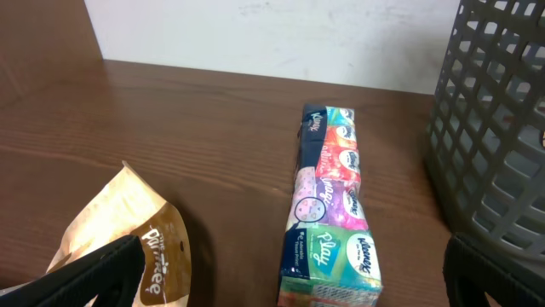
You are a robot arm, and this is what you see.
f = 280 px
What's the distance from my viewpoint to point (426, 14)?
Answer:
Roughly 498 millimeters
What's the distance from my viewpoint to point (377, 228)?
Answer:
Roughly 300 millimeters
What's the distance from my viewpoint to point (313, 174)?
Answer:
Roughly 270 millimeters
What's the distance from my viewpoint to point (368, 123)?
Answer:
Roughly 476 millimeters
